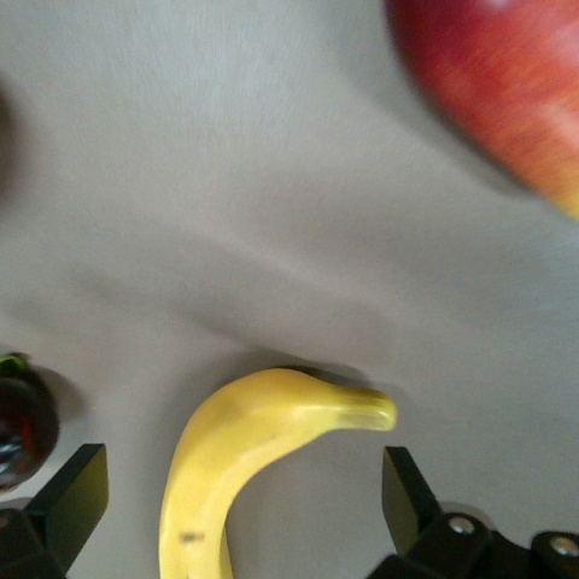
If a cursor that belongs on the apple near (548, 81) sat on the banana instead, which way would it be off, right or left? Left.
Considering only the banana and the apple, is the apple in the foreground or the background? The foreground.
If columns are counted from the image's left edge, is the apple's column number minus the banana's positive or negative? Positive.
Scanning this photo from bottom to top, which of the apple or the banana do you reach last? The apple.
